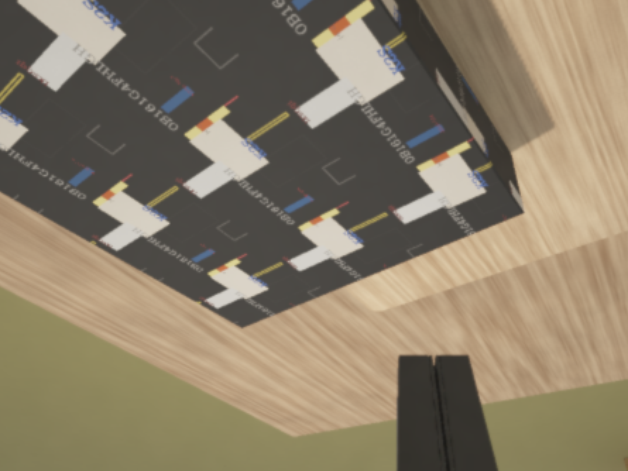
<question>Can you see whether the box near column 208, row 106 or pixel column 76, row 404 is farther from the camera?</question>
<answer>pixel column 76, row 404</answer>
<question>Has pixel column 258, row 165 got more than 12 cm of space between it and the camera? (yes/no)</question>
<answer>Yes</answer>
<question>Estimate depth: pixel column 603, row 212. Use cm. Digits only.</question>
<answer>24.5</answer>
